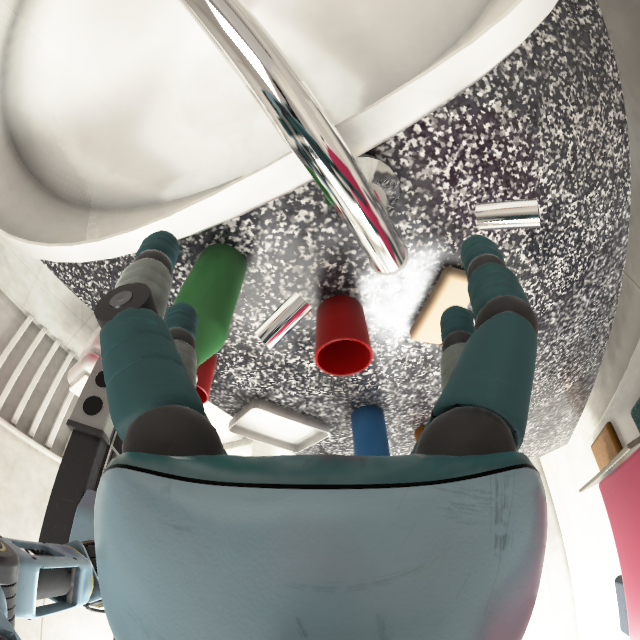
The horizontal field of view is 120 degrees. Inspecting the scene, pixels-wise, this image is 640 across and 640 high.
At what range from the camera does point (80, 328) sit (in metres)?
1.55

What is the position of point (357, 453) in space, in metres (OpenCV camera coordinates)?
(0.066, 0.235, 0.498)

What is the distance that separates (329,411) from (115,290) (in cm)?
53.7

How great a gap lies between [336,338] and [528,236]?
0.28m

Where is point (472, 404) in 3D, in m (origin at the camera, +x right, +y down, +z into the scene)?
(0.027, 0.015, 0.048)

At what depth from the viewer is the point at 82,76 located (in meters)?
0.17

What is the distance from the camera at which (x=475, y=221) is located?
0.31m

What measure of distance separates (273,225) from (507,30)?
0.917ft

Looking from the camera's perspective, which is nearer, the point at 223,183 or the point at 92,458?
the point at 223,183

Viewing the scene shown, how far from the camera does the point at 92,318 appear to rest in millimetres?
1494

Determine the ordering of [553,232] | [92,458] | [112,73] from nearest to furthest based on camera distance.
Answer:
[112,73] → [553,232] → [92,458]

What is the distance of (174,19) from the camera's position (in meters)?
0.15

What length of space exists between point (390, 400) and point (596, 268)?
0.44m

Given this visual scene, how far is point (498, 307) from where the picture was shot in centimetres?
7.2

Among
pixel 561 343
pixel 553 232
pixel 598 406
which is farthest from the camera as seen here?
pixel 598 406

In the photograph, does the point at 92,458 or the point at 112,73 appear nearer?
the point at 112,73

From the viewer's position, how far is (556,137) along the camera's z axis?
8.86 inches

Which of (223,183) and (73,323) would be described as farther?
(73,323)

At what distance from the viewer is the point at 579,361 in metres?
0.51

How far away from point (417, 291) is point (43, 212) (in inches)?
18.52

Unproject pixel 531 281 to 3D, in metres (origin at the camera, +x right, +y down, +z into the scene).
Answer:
(0.305, -0.055, 0.363)

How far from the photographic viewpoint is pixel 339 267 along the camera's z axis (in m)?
0.35

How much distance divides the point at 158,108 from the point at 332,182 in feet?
0.77
